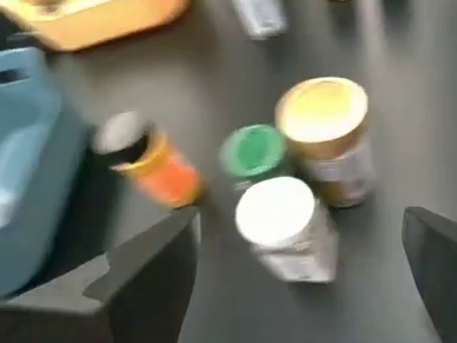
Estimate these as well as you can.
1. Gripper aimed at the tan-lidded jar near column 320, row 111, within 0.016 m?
no
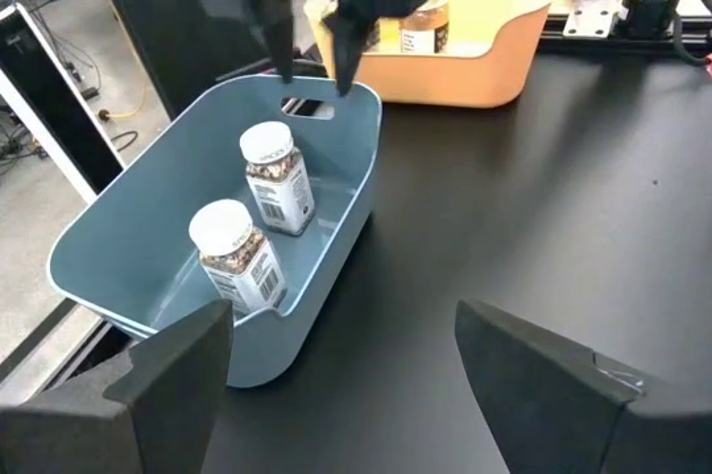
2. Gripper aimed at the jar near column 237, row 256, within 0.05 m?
no
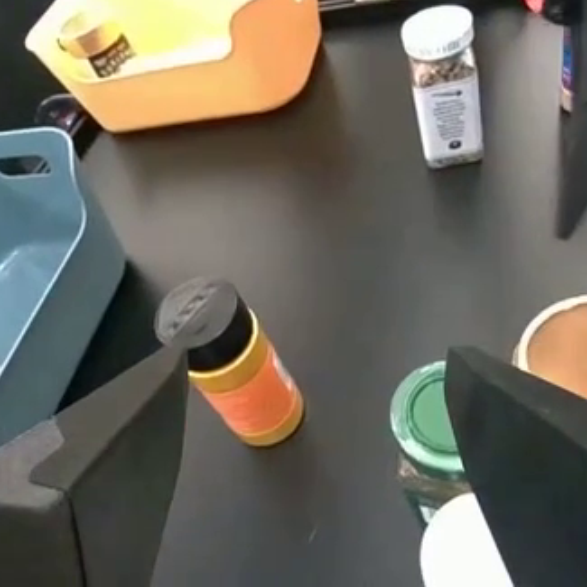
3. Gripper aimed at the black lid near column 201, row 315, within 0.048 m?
no
